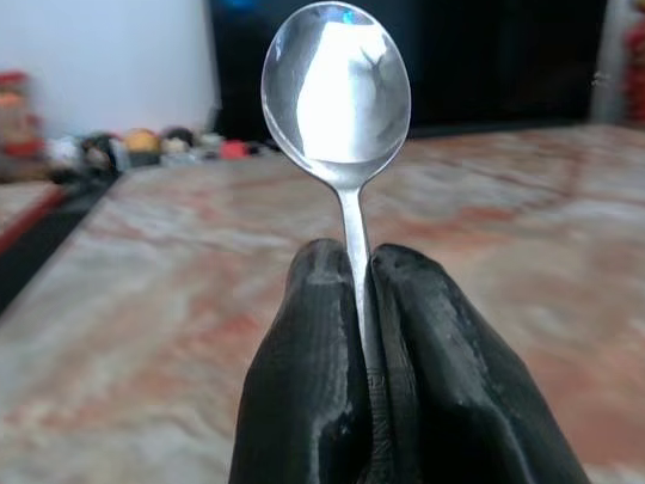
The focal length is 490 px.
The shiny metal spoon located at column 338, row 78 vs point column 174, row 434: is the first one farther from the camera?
No
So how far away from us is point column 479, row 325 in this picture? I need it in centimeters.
6.9 cm
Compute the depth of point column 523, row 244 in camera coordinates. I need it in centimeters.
43.7 cm
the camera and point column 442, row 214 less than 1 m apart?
Yes
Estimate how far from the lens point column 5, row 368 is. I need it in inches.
12.3 in
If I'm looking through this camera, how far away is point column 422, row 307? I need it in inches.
2.8 in
